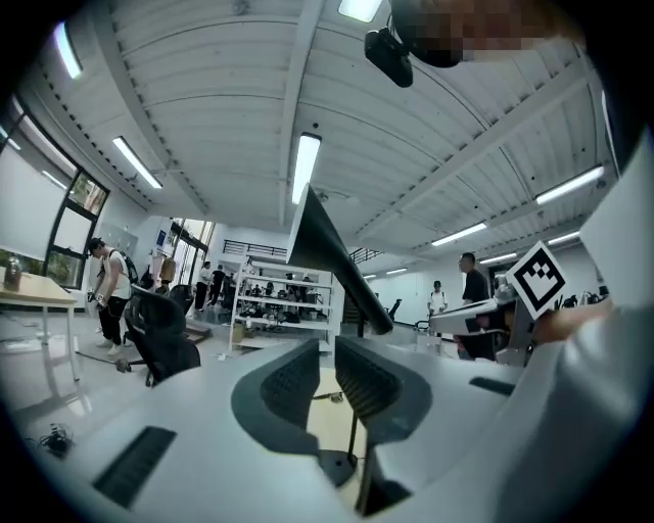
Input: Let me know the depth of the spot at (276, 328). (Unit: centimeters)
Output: 349.4
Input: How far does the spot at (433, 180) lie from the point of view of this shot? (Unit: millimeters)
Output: 1775
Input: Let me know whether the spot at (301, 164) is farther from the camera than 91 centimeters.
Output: yes
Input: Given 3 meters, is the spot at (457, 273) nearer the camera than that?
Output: no
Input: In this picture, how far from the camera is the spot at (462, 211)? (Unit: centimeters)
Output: 247.3
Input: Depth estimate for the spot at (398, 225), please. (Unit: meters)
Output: 3.434
